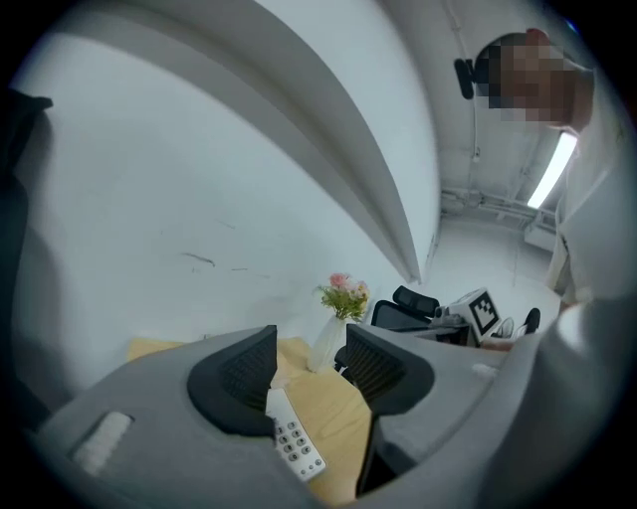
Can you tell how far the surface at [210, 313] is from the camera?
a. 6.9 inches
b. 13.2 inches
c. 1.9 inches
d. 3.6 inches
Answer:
b
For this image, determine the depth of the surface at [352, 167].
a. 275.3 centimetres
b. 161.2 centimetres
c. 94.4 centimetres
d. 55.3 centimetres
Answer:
d
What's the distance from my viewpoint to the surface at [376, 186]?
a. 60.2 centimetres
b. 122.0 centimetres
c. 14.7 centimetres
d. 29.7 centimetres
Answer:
a
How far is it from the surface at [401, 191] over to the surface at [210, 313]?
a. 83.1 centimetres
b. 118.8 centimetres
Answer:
a
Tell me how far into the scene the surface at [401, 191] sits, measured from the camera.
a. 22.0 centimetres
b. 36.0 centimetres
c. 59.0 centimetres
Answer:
c
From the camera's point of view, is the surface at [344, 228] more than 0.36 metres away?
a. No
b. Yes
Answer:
b
